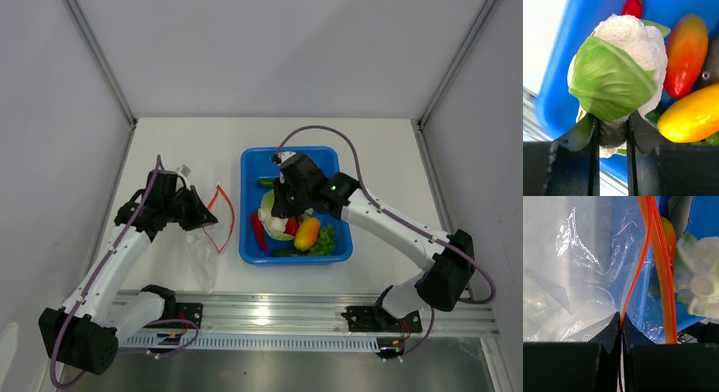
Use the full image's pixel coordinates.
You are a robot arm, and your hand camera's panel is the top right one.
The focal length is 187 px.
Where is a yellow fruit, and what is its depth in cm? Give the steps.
Location: (703, 112)
Edge pixels: (692, 92), (715, 132)
Size in pixels = √((715 - 692)² + (132 - 92)²) = 46 px
Real size ≈ 5.9 cm
Distance from the camera = focal length · real size / size in pixels = 187 · 5.9 / 46 = 24.0 cm
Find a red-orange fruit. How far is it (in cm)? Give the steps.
Location: (686, 53)
Edge pixels: (683, 96), (689, 14)
Size in pixels = √((689 - 683)² + (96 - 14)²) = 82 px
Real size ≈ 11.3 cm
Distance from the camera = focal length · real size / size in pixels = 187 · 11.3 / 82 = 25.8 cm
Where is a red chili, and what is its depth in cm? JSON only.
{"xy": [632, 6], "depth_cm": 26.6}
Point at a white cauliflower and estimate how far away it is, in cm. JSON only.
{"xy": [623, 68], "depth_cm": 10.6}
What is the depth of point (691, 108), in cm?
23.7
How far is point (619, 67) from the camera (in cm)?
10.6
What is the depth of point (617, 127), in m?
0.12
